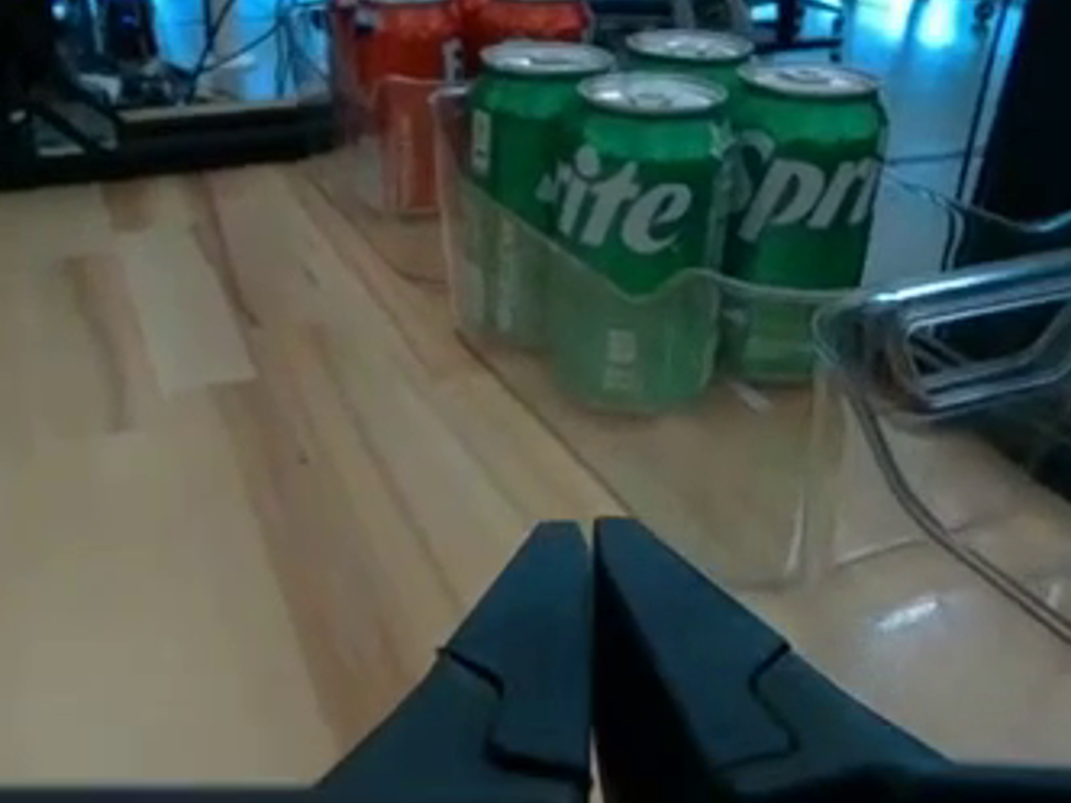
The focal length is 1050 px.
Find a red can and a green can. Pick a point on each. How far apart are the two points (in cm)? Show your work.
Red can: pixel (404, 20), depth ≈ 59.1 cm
Green can: pixel (640, 182), depth ≈ 37.9 cm
Difference in the image plane ≈ 16.2 cm
Depth difference = 59.1 - 37.9 = 21.2 cm
Total distance = sqrt(difference in the image plane^2 + depth difference^2) = sqrt(16.2^2 + 21.2^2) = 26.7 cm
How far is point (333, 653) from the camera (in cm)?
29.9
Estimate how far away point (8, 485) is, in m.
0.373
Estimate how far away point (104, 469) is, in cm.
38.1
